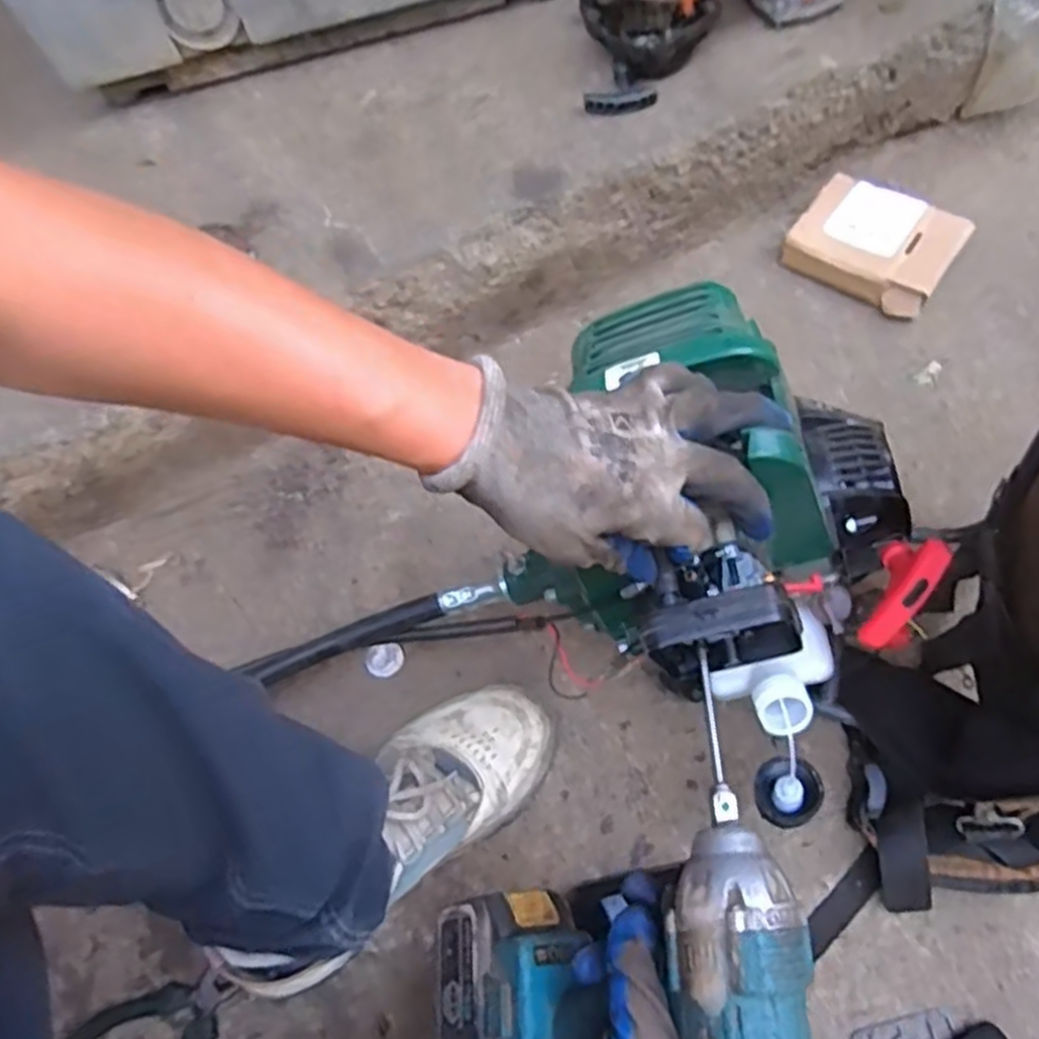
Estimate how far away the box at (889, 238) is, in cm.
84.4
